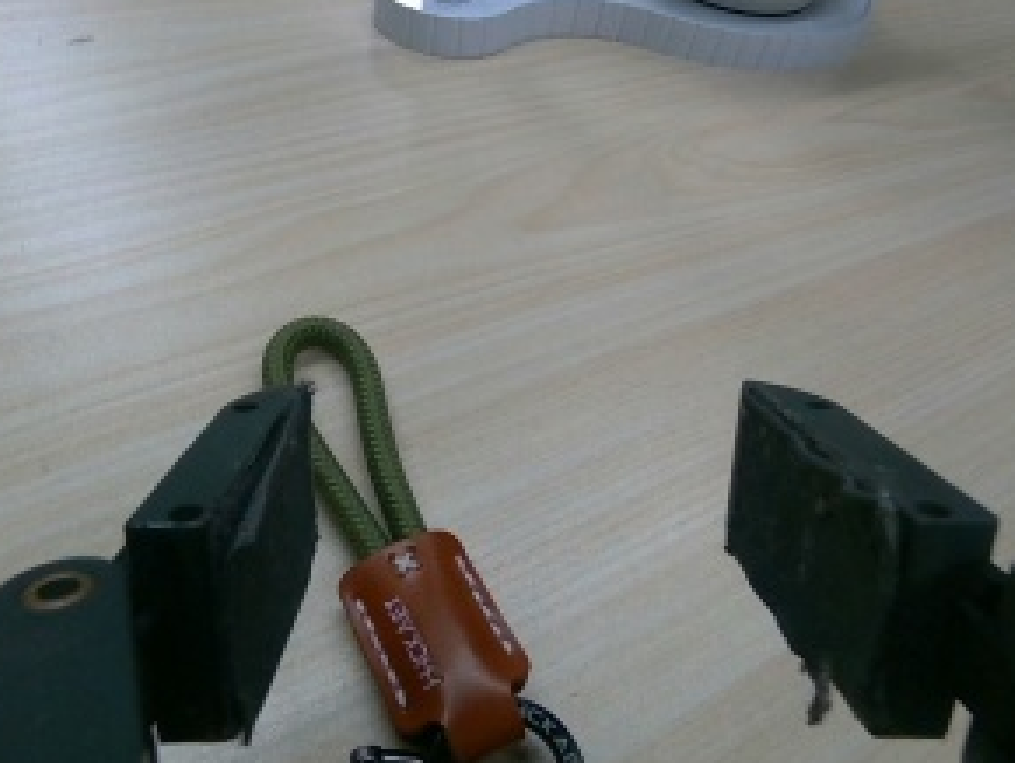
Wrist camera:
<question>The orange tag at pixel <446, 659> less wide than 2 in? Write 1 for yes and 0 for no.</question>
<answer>1</answer>
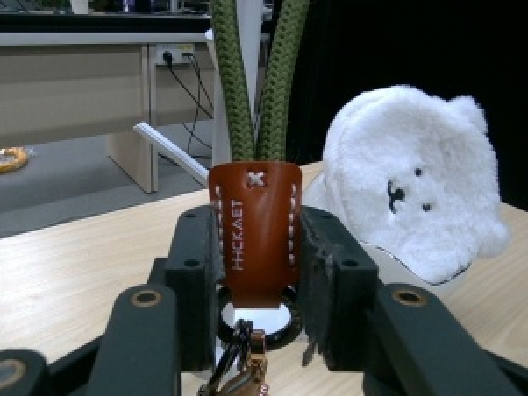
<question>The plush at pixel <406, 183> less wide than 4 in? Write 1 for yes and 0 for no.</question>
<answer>0</answer>
